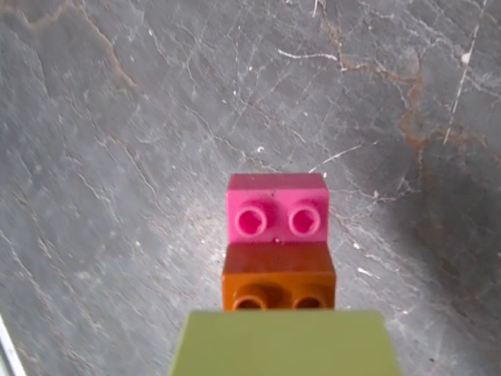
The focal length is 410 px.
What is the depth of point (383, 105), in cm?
19.5
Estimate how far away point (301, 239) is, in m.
0.124
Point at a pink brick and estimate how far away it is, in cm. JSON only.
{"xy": [276, 204], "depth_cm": 12.3}
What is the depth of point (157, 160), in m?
0.244
